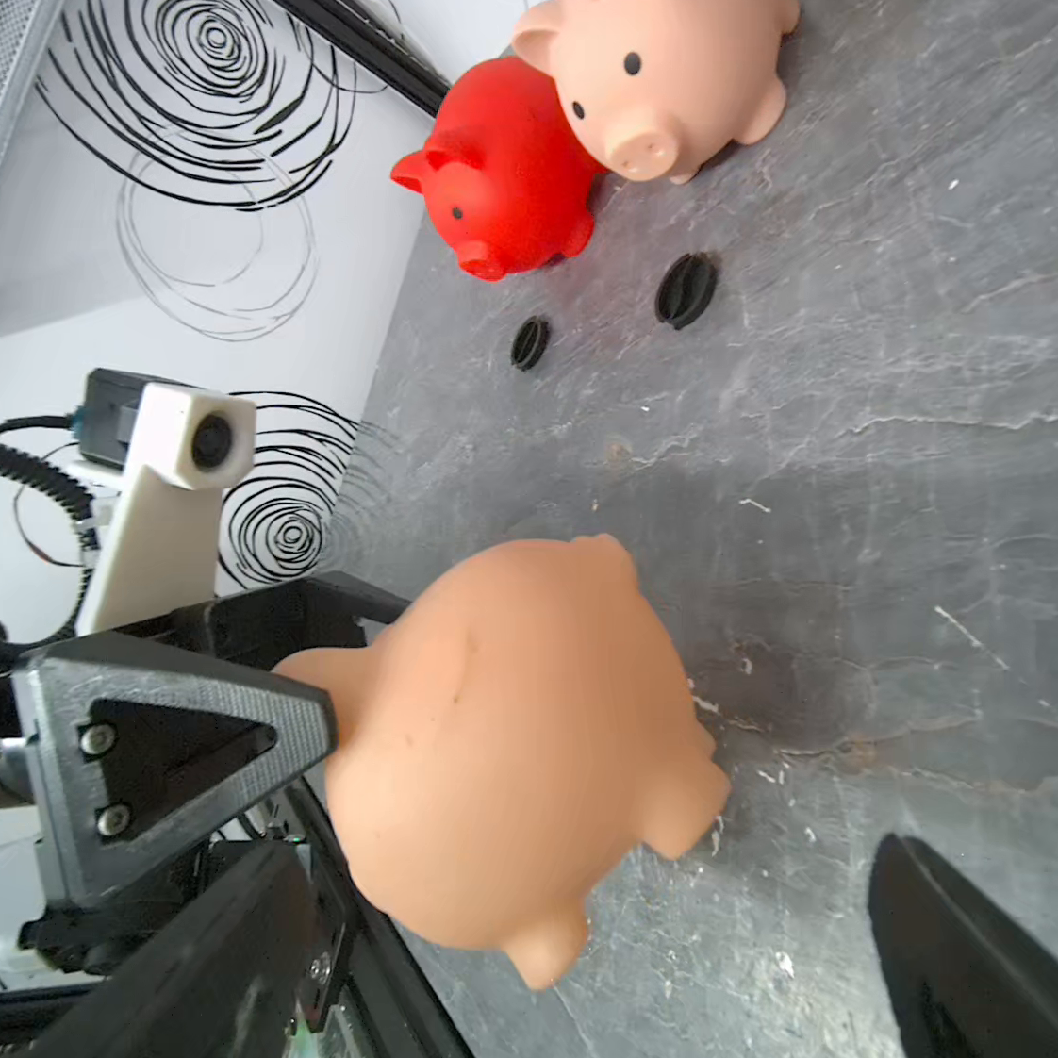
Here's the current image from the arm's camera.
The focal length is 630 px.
> In the real world, how wide is the peach-tan piggy bank located at x=521, y=755 in m? Reply in plain English.
0.100 meters, roughly.
> which is deeper the peach-tan piggy bank located at x=521, y=755 or the red piggy bank located at x=503, y=170
Reply in plain English.
The red piggy bank.
